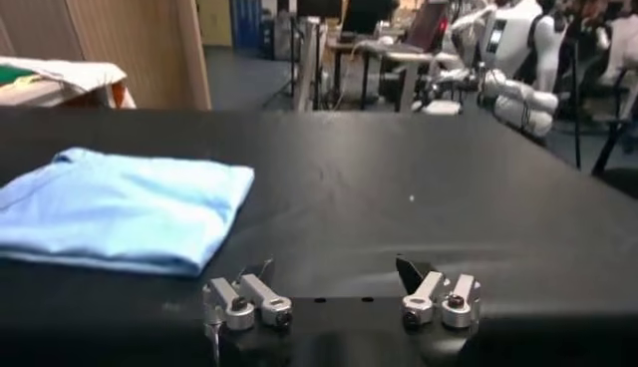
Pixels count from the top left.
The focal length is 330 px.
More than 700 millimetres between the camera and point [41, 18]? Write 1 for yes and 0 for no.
1
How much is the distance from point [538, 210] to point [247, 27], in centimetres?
About 655.5 centimetres.
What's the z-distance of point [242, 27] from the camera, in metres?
About 6.052 metres.
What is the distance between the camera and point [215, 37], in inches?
About 244.7 inches.
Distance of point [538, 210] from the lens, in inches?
About 18.2 inches.
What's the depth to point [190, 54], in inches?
About 67.9 inches.
